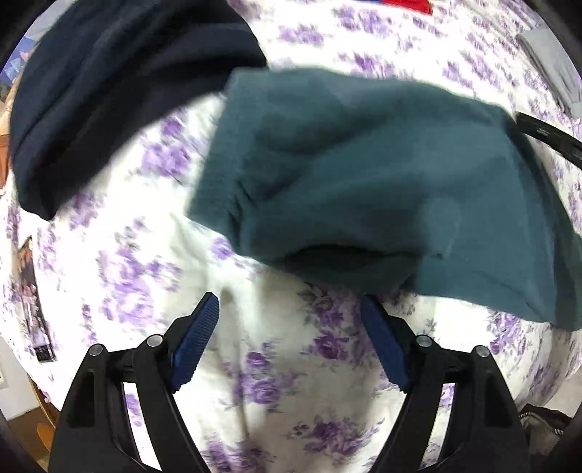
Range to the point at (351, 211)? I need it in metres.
Roughly 0.112 metres.
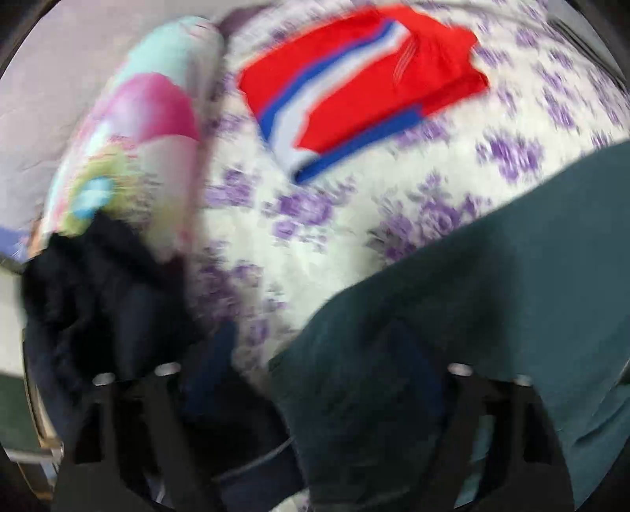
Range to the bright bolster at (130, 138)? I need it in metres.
Roughly 0.127 metres.
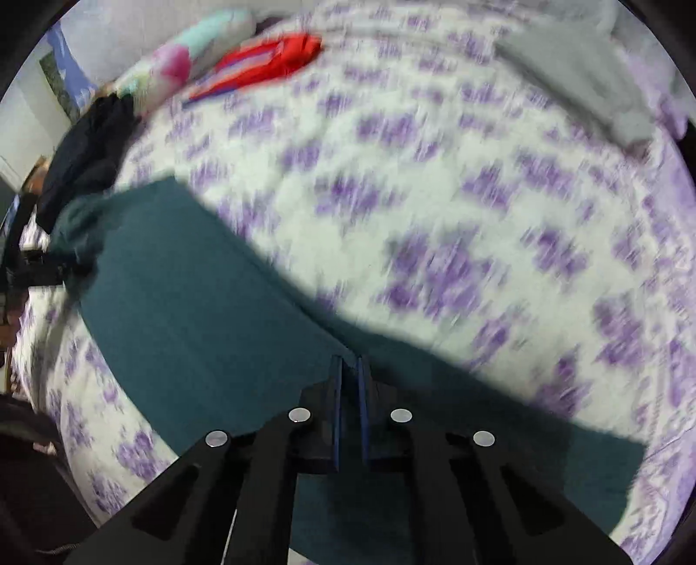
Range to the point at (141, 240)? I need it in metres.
Roughly 0.195 metres.
